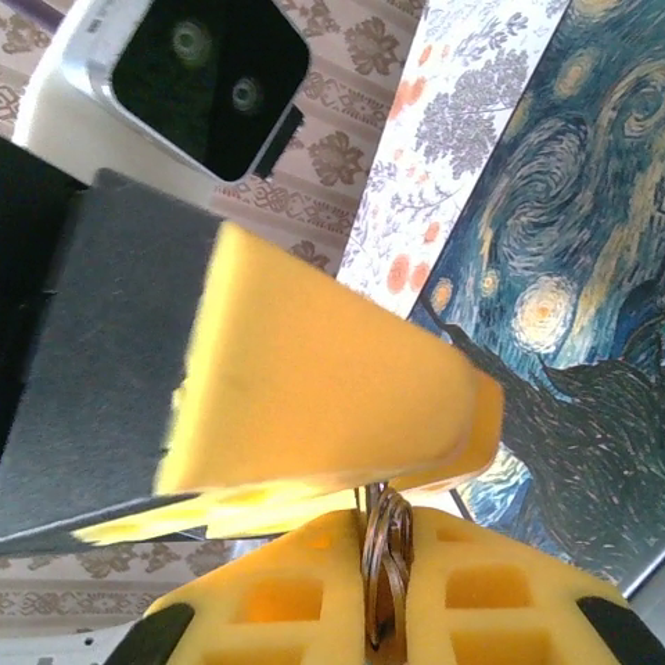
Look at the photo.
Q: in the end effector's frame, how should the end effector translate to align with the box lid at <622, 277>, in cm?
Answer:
right: 8.1 cm and up: 1.2 cm
